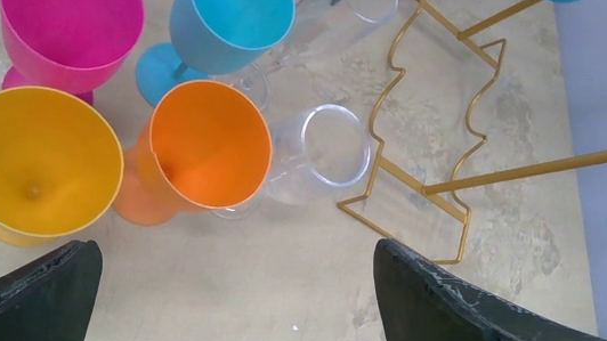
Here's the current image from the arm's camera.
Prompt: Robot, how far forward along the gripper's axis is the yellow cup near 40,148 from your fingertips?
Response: ~151 millimeters

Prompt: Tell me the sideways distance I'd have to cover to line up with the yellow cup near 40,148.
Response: left 141 millimeters

